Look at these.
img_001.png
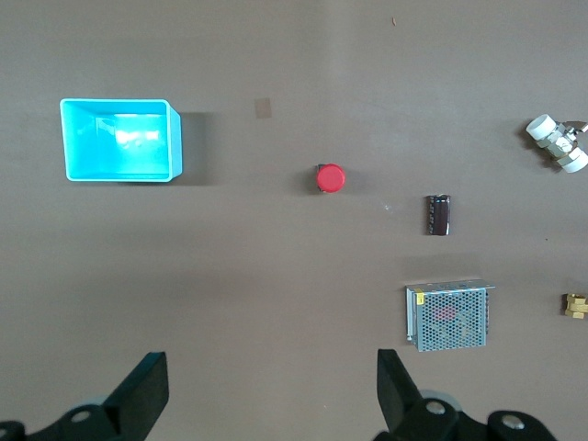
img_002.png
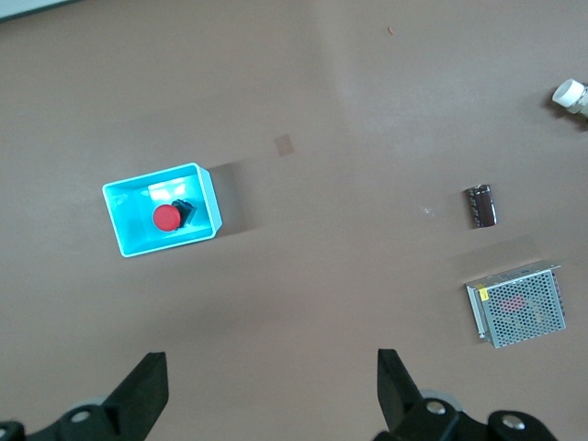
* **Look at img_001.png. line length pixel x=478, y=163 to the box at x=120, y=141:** 55.2 centimeters
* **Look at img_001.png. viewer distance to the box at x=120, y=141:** 53.9 centimeters
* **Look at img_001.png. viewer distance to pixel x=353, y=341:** 59.5 centimeters
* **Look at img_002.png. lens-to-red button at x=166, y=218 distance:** 49.3 centimeters
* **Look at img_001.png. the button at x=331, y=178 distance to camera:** 47.8 centimeters
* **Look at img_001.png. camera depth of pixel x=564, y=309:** 59.2 centimeters
